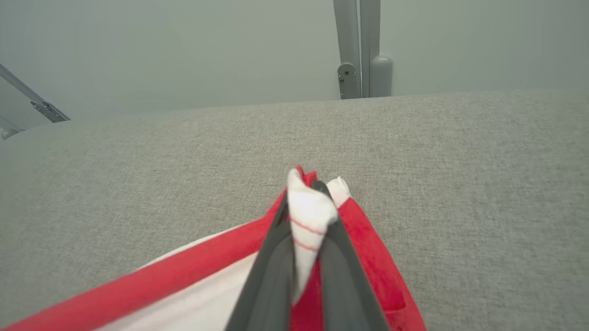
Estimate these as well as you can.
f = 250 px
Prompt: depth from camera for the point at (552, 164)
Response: Around 14.9 cm

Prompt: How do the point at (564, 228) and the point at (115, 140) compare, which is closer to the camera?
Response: The point at (564, 228)

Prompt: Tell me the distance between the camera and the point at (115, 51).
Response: Around 57.2 cm

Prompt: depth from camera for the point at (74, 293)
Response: Around 16.5 cm

